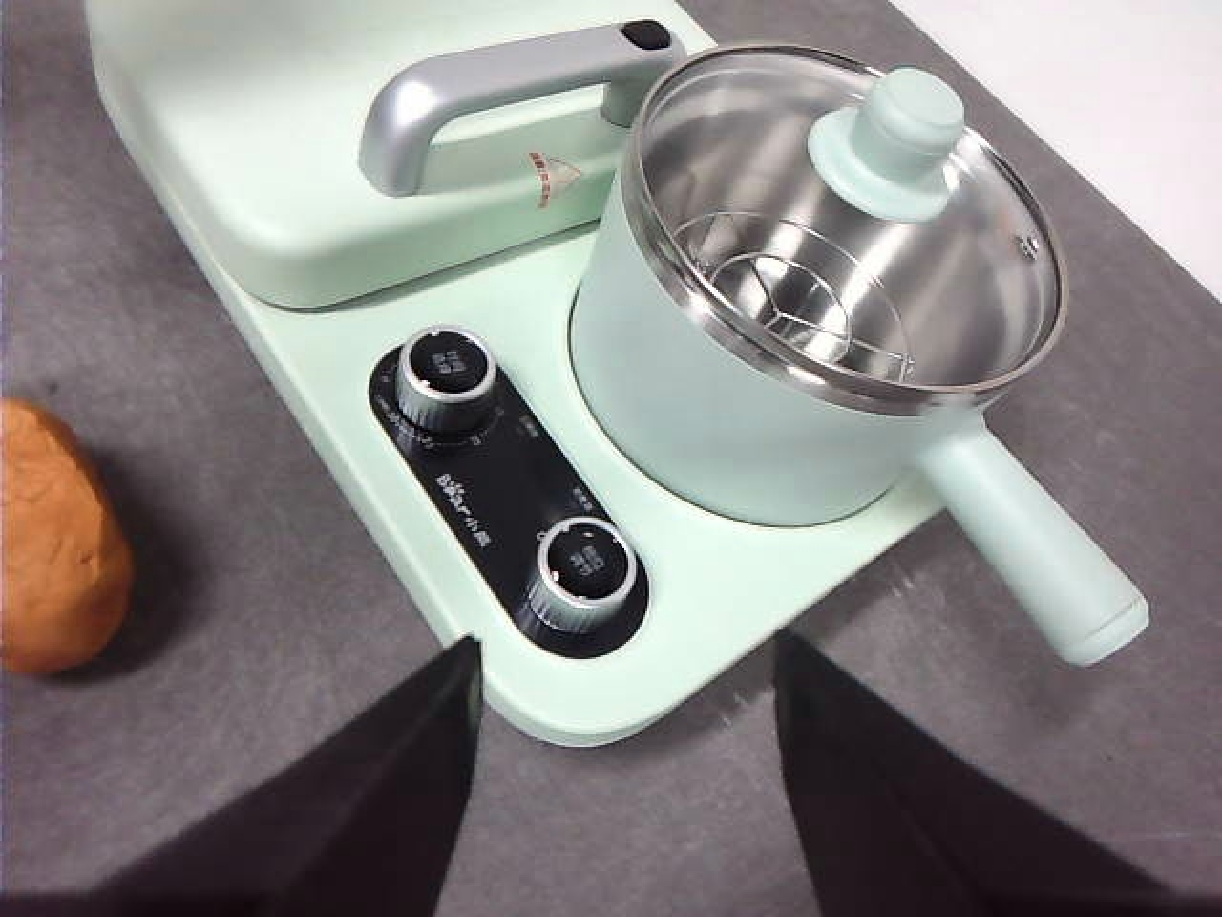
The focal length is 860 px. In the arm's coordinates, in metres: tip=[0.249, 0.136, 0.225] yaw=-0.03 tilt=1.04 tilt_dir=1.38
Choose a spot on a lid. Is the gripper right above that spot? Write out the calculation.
Lid: at (749, 182)
Spot straight below the gripper: (463, 911)
Offset right in the picture ≈ 0.071 m
Offset up in the picture ≈ 0.246 m
Picture right, in the arm's axes = (cos(yaw), sin(yaw)) = (cos(-0.03), sin(-0.03)) = (1.000, -0.030)
Picture up, in the arm's axes = (-sin(yaw), cos(yaw)) = (0.030, 1.000)
Move = offset right × picture right + offset up × picture up = 0.071 × (1.000, -0.030) + 0.246 × (0.030, 1.000) = (0.078, 0.244) m
New position = tip + move = (0.249, 0.136) + (0.078, 0.244) = (0.327, 0.380) m
Length of the move = √(0.078² + 0.244²) = 0.256 m
Lined up (within 0.02 m)? 0.256 ≥ 0.02, so no
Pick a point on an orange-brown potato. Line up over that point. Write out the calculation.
Orange-brown potato: at (69, 572)
Spot straight below the gripper: (463, 911)
Offset right in the picture ≈ -0.132 m
Offset up in the picture ≈ 0.076 m
Picture right, in the arm's axes = (cos(yaw), sin(yaw)) = (cos(-0.03), sin(-0.03)) = (1.000, -0.030)
Picture up, in the arm's axes = (-sin(yaw), cos(yaw)) = (0.030, 1.000)
Move = offset right × picture right + offset up × picture up = -0.132 × (1.000, -0.030) + 0.076 × (0.030, 1.000) = (-0.130, 0.080) m
New position = tip + move = (0.249, 0.136) + (-0.130, 0.080) = (0.119, 0.216) m
Length of the move = √((-0.130)² + 0.080²) = 0.153 m
Lined up before moving (within 0.02 m)? 0.153 ≥ 0.02, so no
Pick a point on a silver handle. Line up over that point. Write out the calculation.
Silver handle: at (443, 86)
Spot straight below the gripper: (463, 911)
Offset right in the picture ≈ -0.051 m
Offset up in the picture ≈ 0.226 m
Picture right, in the arm's axes = (cos(yaw), sin(yaw)) = (cos(-0.03), sin(-0.03)) = (1.000, -0.030)
Picture up, in the arm's axes = (-sin(yaw), cos(yaw)) = (0.030, 1.000)
Move = offset right × picture right + offset up × picture up = -0.051 × (1.000, -0.030) + 0.226 × (0.030, 1.000) = (-0.044, 0.228) m
New position = tip + move = (0.249, 0.136) + (-0.044, 0.228) = (0.205, 0.364) m
Length of the move = √((-0.044)² + 0.228²) = 0.232 m
Lined up before moving (within 0.02 m)? 0.232 ≥ 0.02, so no
